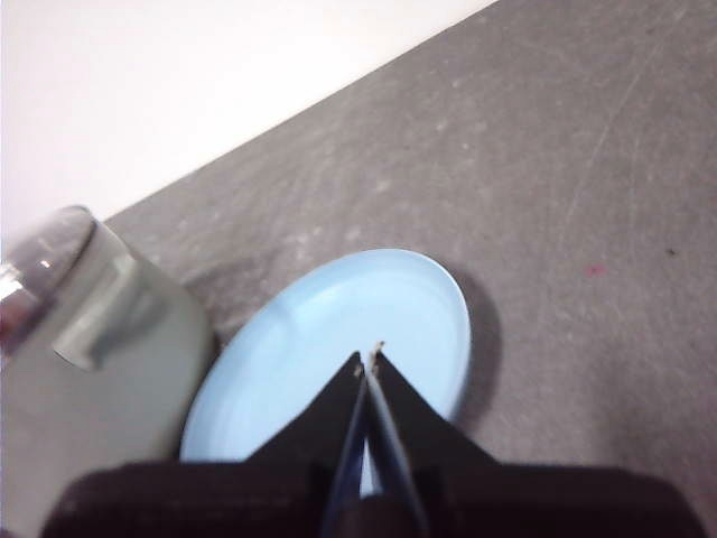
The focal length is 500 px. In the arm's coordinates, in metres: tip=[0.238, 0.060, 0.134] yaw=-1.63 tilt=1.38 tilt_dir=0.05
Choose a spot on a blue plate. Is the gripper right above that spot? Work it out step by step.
Blue plate: pixel (326, 349)
Where the gripper would land: below the picture
Offset right in the picture ≈ -0.095 m
Offset up in the picture ≈ 0.163 m
Picture right, in the arm's axes = (cos(yaw), sin(yaw)) = (cos(-1.63), sin(-1.63)) = (-0.059, -0.998)
Picture up, in the arm's axes = (-sin(yaw), cos(yaw)) = (0.998, -0.059)
Move = offset right · picture right + offset up · picture up = -0.095 · (-0.059, -0.998) + 0.163 · (0.998, -0.059) = (0.168, 0.085) m
New position = tip + move = (0.238, 0.060) + (0.168, 0.085) = (0.406, 0.145) m
Distance to move = √(0.168² + 0.085²) = 0.188 m
Lined up (within 0.02 m)? 0.188 ≥ 0.02, so no
